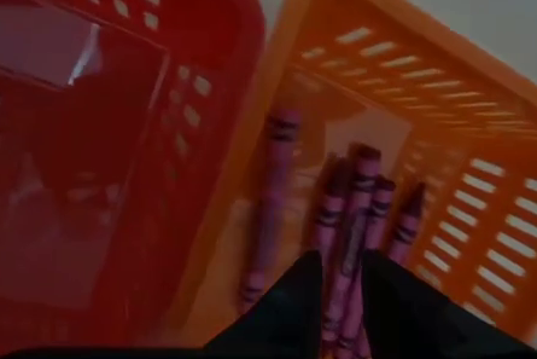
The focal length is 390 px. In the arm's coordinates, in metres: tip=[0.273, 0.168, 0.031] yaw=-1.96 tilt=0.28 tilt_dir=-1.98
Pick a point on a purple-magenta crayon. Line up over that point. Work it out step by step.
Purple-magenta crayon: pixel (345, 248)
Spot straight below the gripper: (307, 209)
Error right in the image: about 0.014 m
Error up in the image: about -0.016 m
Image right, in the arm's axes = (cos(yaw), sin(yaw)) = (cos(-1.96), sin(-1.96)) = (-0.379, -0.925)
Image up, in the arm's axes = (-sin(yaw), cos(yaw)) = (0.925, -0.379)
Move = error right * image right + error up * image up = 0.014 * (-0.379, -0.925) + (-0.016) * (0.925, -0.379) = (-0.020, -0.007) m
New position = tip + move = (0.273, 0.168) + (-0.020, -0.007) = (0.253, 0.161) m
Distance to move = sqrt((-0.020)^2 + (-0.007)^2) = 0.021 m
Lined up to begin with (within 0.02 m)? 0.021 >= 0.02, so no
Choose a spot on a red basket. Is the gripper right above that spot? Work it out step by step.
Red basket: pixel (99, 121)
Spot straight below the gripper: (307, 209)
Error right in the image: about -0.064 m
Error up in the image: about 0.035 m
Image right, in the arm's axes = (cos(yaw), sin(yaw)) = (cos(-1.96), sin(-1.96)) = (-0.379, -0.925)
Image up, in the arm's axes = (-sin(yaw), cos(yaw)) = (0.925, -0.379)
Move = error right * image right + error up * image up = -0.064 * (-0.379, -0.925) + 0.035 * (0.925, -0.379) = (0.057, 0.046) m
New position = tip + move = (0.273, 0.168) + (0.057, 0.046) = (0.330, 0.214) m
Distance to move = sqrt(0.057^2 + 0.046^2) = 0.073 m
Lined up (within 0.02 m)? 0.073 >= 0.02, so no
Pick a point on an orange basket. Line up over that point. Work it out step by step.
Orange basket: pixel (520, 157)
Spot straight below the gripper: (307, 209)
Error right in the image: about 0.069 m
Error up in the image: about 0.021 m
Image right, in the arm's axes = (cos(yaw), sin(yaw)) = (cos(-1.96), sin(-1.96)) = (-0.379, -0.925)
Image up, in the arm's axes = (-sin(yaw), cos(yaw)) = (0.925, -0.379)
Move = error right * image right + error up * image up = 0.069 * (-0.379, -0.925) + 0.021 * (0.925, -0.379) = (-0.007, -0.072) m
New position = tip + move = (0.273, 0.168) + (-0.007, -0.072) = (0.266, 0.096) m
Distance to move = sqrt((-0.007)^2 + (-0.072)^2) = 0.072 m
Lined up to begin with (within 0.02 m)? 0.072 >= 0.02, so no
